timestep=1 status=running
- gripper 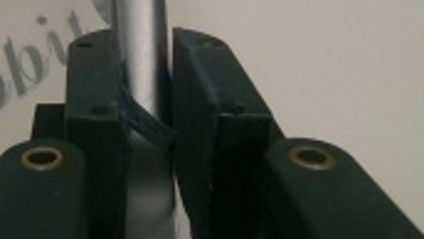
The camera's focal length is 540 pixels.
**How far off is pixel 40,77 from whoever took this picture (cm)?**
14.6

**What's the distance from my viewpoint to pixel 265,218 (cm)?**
7.9

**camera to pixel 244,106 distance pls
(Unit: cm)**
8.0

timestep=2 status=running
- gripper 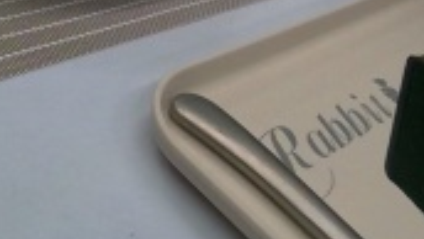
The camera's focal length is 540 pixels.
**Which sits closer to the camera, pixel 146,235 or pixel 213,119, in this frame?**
pixel 146,235

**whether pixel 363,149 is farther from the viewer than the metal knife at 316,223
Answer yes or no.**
yes

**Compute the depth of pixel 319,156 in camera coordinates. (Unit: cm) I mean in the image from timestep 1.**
8.0

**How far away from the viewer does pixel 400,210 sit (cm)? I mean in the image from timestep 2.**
20.7

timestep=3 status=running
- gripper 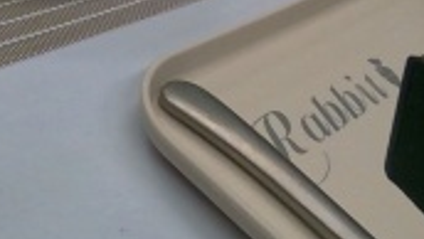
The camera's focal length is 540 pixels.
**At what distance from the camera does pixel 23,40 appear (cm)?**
21.0

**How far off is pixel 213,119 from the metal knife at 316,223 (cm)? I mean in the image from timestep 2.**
5.0

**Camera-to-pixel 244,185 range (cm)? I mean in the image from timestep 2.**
19.0

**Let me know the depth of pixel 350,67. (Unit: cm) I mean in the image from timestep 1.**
18.3

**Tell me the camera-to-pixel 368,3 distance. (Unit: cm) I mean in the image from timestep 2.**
31.2

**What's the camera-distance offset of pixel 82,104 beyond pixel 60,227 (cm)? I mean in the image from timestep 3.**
3.9

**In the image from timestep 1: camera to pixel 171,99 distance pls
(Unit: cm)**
10.0

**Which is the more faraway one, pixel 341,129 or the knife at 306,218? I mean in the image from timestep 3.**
pixel 341,129

